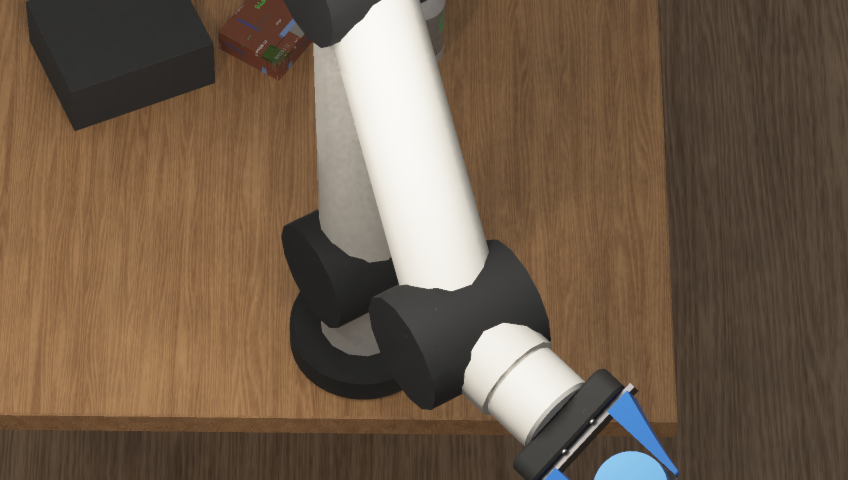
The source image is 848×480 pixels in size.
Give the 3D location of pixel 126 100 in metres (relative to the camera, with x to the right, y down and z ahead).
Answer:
(-0.297, -0.139, 3.691)

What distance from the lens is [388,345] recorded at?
3.14 metres

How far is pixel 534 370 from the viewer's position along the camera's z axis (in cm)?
307.3

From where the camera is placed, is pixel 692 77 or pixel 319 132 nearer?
pixel 319 132

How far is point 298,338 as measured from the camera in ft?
11.54

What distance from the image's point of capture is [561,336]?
3.57m

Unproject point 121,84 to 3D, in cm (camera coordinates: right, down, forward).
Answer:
(-30.0, -15.4, 366.6)

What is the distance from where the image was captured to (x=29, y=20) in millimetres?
3719

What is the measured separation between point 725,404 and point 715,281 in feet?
0.59

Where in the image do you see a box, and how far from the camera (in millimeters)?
(264,37), 3731 millimeters

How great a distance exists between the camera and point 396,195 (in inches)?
121.63

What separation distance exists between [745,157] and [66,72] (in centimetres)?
125.1

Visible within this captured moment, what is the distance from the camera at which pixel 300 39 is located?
12.248ft

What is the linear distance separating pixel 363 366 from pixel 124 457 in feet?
3.07

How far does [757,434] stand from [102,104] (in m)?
1.09

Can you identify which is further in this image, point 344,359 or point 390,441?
point 390,441

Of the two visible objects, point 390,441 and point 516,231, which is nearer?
point 516,231

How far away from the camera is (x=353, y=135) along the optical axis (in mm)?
3231
